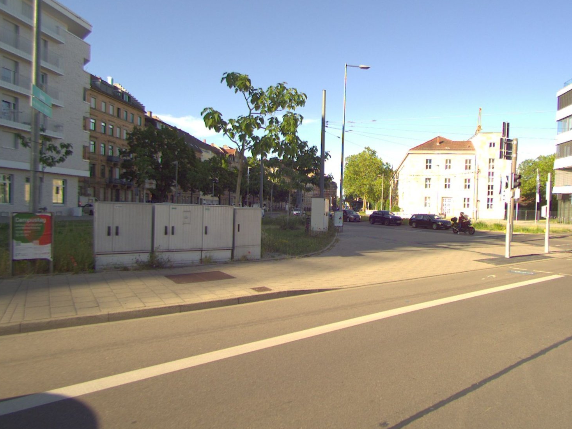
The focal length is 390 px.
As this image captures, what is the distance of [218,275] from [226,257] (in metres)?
1.87

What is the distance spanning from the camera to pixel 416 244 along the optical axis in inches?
650

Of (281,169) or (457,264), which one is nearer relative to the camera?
(457,264)

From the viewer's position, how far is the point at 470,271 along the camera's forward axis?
10.3 meters

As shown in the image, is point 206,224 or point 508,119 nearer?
point 206,224

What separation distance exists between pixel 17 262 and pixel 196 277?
131 inches

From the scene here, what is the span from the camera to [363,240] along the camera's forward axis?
56.1ft

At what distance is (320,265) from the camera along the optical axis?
392 inches

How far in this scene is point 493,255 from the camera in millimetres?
14035

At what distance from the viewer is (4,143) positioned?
31.3m

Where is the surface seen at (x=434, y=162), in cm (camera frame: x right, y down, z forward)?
(2842, -958, 7265)

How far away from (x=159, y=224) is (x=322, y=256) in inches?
188

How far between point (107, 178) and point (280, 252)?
62712 millimetres

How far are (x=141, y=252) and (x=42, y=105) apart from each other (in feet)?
11.4

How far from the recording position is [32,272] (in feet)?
25.3

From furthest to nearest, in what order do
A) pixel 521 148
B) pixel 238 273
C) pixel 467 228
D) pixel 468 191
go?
pixel 468 191 > pixel 467 228 > pixel 521 148 > pixel 238 273

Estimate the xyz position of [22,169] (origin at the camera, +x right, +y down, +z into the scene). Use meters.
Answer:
(-21.90, -3.63, 33.21)

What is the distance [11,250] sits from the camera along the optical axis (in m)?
7.48

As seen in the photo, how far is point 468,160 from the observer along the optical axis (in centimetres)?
7168

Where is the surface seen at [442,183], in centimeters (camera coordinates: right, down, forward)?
(2983, -558, 7236)

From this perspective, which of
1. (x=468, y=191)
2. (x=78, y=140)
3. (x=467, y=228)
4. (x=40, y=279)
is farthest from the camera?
(x=468, y=191)

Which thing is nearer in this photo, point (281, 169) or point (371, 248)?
point (371, 248)

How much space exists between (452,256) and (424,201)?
6356cm
